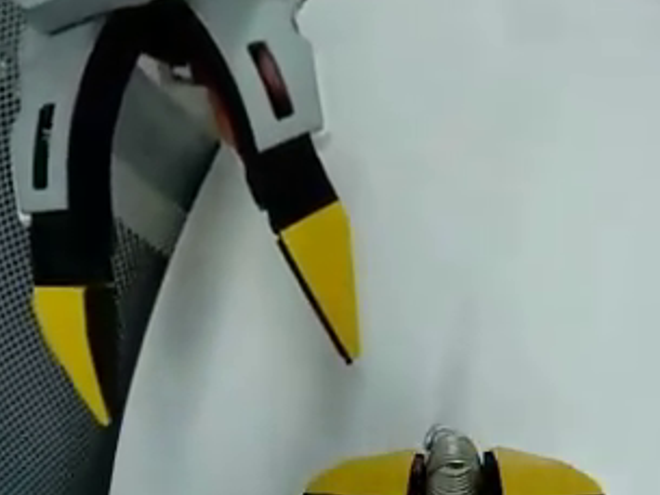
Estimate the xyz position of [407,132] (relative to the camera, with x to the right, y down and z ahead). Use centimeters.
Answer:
(4.2, -6.5, 25.1)

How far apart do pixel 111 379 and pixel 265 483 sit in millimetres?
101

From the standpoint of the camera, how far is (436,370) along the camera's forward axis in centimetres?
20.0

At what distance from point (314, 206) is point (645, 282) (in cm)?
18.0

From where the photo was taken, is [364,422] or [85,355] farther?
[364,422]

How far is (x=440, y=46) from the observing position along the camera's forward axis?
0.274 meters

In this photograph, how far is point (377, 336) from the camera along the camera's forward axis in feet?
0.693

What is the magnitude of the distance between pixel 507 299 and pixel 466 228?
0.042m

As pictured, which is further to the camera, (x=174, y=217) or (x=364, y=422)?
(x=174, y=217)

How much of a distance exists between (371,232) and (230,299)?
0.080 metres

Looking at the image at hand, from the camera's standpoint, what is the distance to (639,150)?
0.225 meters

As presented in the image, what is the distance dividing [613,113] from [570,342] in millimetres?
152

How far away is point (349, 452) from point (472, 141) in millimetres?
176

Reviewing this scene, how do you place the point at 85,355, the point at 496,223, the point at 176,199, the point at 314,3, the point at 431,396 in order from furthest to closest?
the point at 314,3, the point at 176,199, the point at 496,223, the point at 431,396, the point at 85,355

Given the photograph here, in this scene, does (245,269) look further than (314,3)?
No

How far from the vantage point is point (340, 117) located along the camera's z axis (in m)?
0.263

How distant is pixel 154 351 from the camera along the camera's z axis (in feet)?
0.750

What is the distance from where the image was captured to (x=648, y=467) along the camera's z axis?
0.162 metres

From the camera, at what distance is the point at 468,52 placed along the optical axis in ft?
0.883

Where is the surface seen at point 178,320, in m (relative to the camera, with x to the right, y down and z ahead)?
(-0.081, 0.038, 0.232)

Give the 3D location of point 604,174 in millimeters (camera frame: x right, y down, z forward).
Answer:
(153, -43, 223)

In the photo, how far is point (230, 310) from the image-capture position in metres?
0.229

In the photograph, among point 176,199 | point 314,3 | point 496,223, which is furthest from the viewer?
point 314,3
